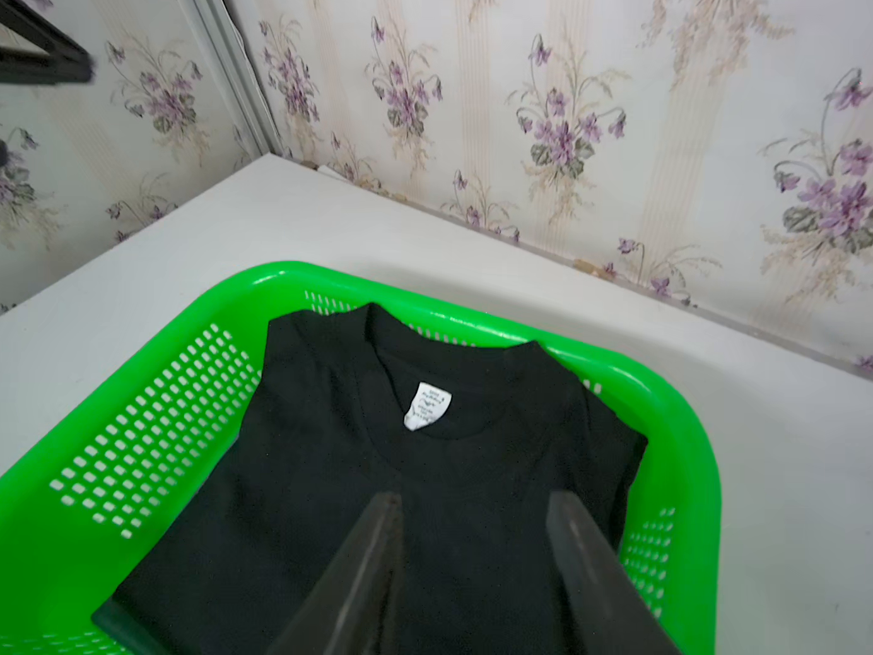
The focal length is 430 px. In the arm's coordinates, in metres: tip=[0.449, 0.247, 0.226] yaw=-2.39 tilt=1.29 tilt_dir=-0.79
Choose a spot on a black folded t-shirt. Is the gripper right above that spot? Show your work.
Black folded t-shirt: pixel (315, 474)
Going straight down, the gripper lands: below the picture
Gap right in the picture ≈ -0.120 m
Gap up in the picture ≈ 0.088 m
Picture right, in the arm's axes = (cos(yaw), sin(yaw)) = (cos(-2.39), sin(-2.39)) = (-0.731, -0.683)
Picture up, in the arm's axes = (-sin(yaw), cos(yaw)) = (0.683, -0.731)
Move = gap right × picture right + gap up × picture up = -0.120 × (-0.731, -0.683) + 0.088 × (0.683, -0.731) = (0.148, 0.018) m
Target = tip + move = (0.449, 0.247) + (0.148, 0.018) = (0.597, 0.265) m
Length of the move = √(0.148² + 0.018²) = 0.149 m
Lined up (within 0.02 m)? 0.149 ≥ 0.02, so no
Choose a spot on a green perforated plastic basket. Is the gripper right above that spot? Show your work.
Green perforated plastic basket: pixel (699, 454)
Going straight down, the gripper lands: below the picture
Gap right in the picture ≈ 0.110 m
Gap up in the picture ≈ 0.071 m
Picture right, in the arm's axes = (cos(yaw), sin(yaw)) = (cos(-2.39), sin(-2.39)) = (-0.731, -0.683)
Picture up, in the arm's axes = (-sin(yaw), cos(yaw)) = (0.683, -0.731)
Move = gap right × picture right + gap up × picture up = 0.110 × (-0.731, -0.683) + 0.071 × (0.683, -0.731) = (-0.032, -0.127) m
Target = tip + move = (0.449, 0.247) + (-0.032, -0.127) = (0.417, 0.120) m
Length of the move = √((-0.032)² + (-0.127)²) = 0.131 m
Lined up (within 0.02 m)? 0.131 ≥ 0.02, so no
